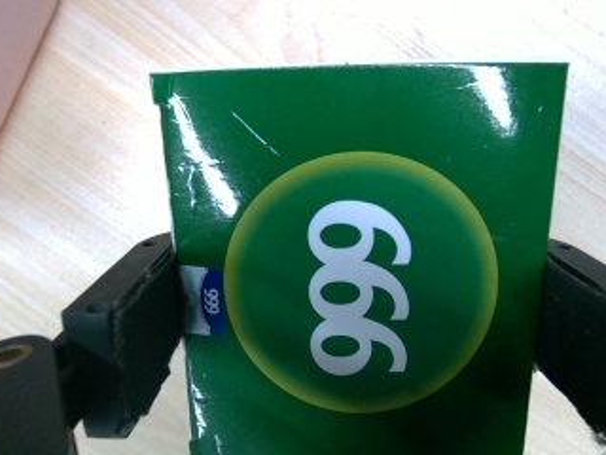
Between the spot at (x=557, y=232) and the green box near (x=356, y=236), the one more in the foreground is the green box near (x=356, y=236).
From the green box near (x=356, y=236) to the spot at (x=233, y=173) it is 26 millimeters.
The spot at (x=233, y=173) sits 78 millimeters from the camera.
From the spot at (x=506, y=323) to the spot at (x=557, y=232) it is 108 millimeters.
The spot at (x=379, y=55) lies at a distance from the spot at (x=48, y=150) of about 148 millimeters.
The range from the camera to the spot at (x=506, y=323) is 80 millimeters.
